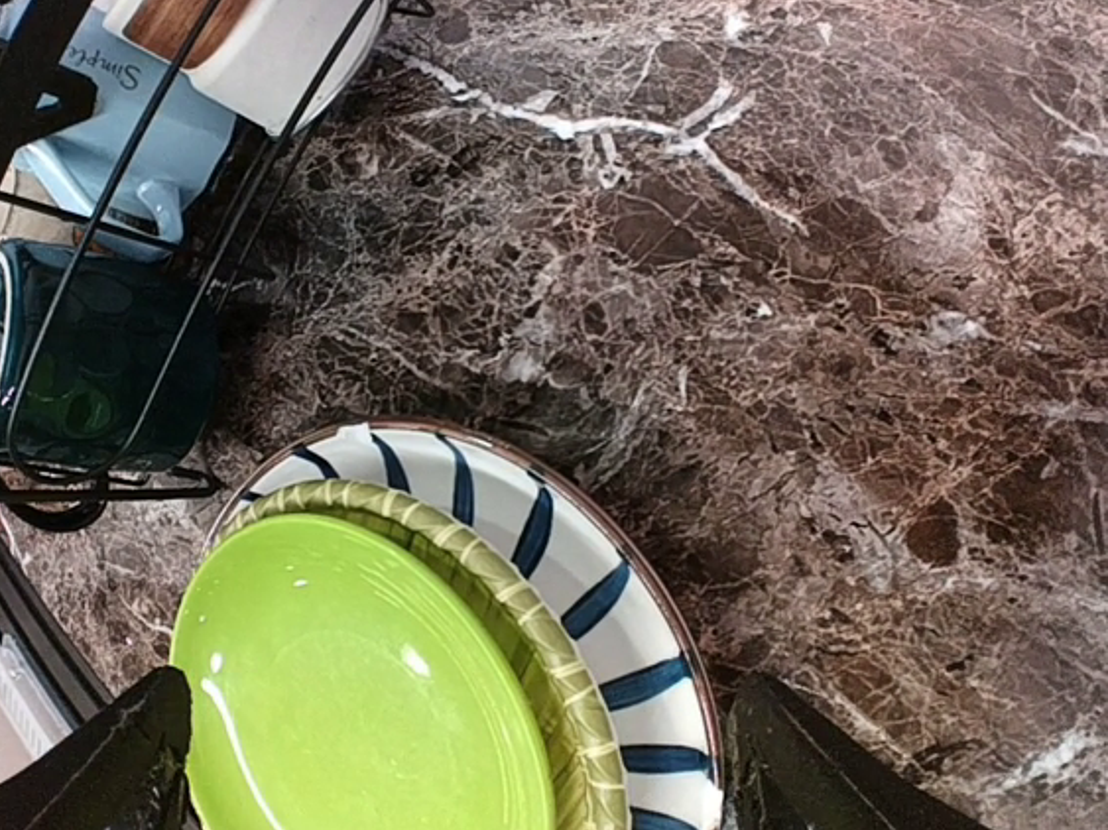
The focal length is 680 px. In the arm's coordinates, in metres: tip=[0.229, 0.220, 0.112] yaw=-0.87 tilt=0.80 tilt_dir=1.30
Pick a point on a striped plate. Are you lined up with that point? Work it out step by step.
Striped plate: pixel (528, 512)
Where the gripper would land if it went straight down: (619, 629)
Offset right in the image ≈ -0.025 m
Offset up in the image ≈ 0.030 m
Image right, in the arm's axes = (cos(yaw), sin(yaw)) = (cos(-0.87), sin(-0.87)) = (0.645, -0.764)
Image up, in the arm's axes = (-sin(yaw), cos(yaw)) = (0.764, 0.645)
Move = offset right × image right + offset up × image up = -0.025 × (0.645, -0.764) + 0.030 × (0.764, 0.645) = (0.007, 0.038) m
Goal = tip + move = (0.229, 0.220) + (0.007, 0.038) = (0.236, 0.258) m
Length of the move = √(0.007² + 0.038²) = 0.039 m
Lined up (within 0.02 m)? 0.039 ≥ 0.02, so no
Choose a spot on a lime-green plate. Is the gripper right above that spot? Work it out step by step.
Lime-green plate: pixel (363, 712)
Where the gripper would land if it went straight down: (619, 629)
Offset right in the image ≈ -0.074 m
Offset up in the image ≈ -0.030 m
Image right, in the arm's axes = (cos(yaw), sin(yaw)) = (cos(-0.87), sin(-0.87)) = (0.645, -0.764)
Image up, in the arm's axes = (-sin(yaw), cos(yaw)) = (0.764, 0.645)
Move = offset right × image right + offset up × image up = -0.074 × (0.645, -0.764) + (-0.030) × (0.764, 0.645) = (-0.071, 0.037) m
Goal = tip + move = (0.229, 0.220) + (-0.071, 0.037) = (0.158, 0.257) m
Length of the move = √((-0.071)² + 0.037²) = 0.080 m
Lined up (within 0.02 m)? 0.080 ≥ 0.02, so no
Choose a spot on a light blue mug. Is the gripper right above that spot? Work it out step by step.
Light blue mug: pixel (187, 138)
Where the gripper would land if it went straight down: (619, 629)
Offset right in the image ≈ -0.159 m
Offset up in the image ≈ 0.175 m
Image right, in the arm's axes = (cos(yaw), sin(yaw)) = (cos(-0.87), sin(-0.87)) = (0.645, -0.764)
Image up, in the arm's axes = (-sin(yaw), cos(yaw)) = (0.764, 0.645)
Move = offset right × image right + offset up × image up = -0.159 × (0.645, -0.764) + 0.175 × (0.764, 0.645) = (0.031, 0.234) m
Goal = tip + move = (0.229, 0.220) + (0.031, 0.234) = (0.260, 0.454) m
Length of the move = √(0.031² + 0.234²) = 0.236 m
Lined up (within 0.02 m)? 0.236 ≥ 0.02, so no
